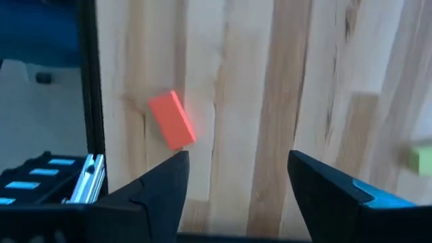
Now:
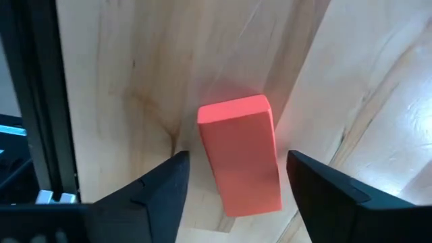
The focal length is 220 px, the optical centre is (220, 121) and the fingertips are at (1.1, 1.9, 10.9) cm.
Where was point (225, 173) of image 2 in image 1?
[165, 124]
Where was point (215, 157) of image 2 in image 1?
[159, 119]
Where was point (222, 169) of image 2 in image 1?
[163, 122]
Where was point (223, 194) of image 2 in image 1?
[166, 136]
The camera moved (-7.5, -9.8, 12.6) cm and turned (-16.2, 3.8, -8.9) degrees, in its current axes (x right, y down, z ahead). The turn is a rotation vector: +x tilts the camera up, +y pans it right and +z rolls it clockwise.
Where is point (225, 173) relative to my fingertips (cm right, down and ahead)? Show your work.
Same point in image 1: (165, 124)
Lens distortion: small
Without the rotation = (165, 124) rotated by (16.2, -3.8, 8.9) degrees = (152, 49)
Parallax in y = 49 − 173 = -124 px
Pixels from centre = 49 − 121 = -72 px
Depth = (focal length × move down − pixels from centre × move ahead) / parallax = (220 × (-9.8) − (-72) × 12.6) / (-124) = (-2156 − (-907.2)) / (-124) = -1248.8 / (-124) = 10.1 cm
Right of the camera = (x − centre x) × depth / focal length = (225 − 220) × 10.1 / 220 = 0.2 cm
Down from the camera = (y − centre y) × depth / focal length = (173 − 121) × 10.1 / 220 = 2.4 cm
Offset = (right, down, depth) − fingertips = (0.2, 2.4, 10.1) − (1.1, 1.9, 10.9) = (-0.9, 0.5, -0.8) cm
Would the fingertips close on that exact spot? yes
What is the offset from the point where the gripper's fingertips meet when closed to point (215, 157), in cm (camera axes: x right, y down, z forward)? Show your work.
Same point in image 1: (159, 119)
Lens distortion: small
Without the rotation = (159, 119) rotated by (16.2, -3.8, 8.9) degrees = (146, 43)
Parallax in y = 43 − 157 = -114 px
Pixels from centre = 43 − 121 = -78 px
Depth = (focal length × move down − pixels from centre × move ahead) / parallax = (220 × (-9.8) − (-78) × 12.6) / (-114) = (-2156 − (-982.8)) / (-114) = -1173.2 / (-114) = 10.3 cm
Right of the camera = (x − centre x) × depth / focal length = (215 − 220) × 10.3 / 220 = -0.2 cm
Down from the camera = (y − centre y) × depth / focal length = (157 − 121) × 10.3 / 220 = 1.7 cm
Offset = (right, down, depth) − fingertips = (-0.2, 1.7, 10.3) − (1.1, 1.9, 10.9) = (-1.3, -0.2, -0.6) cm
Would the fingertips close on that exact spot? yes
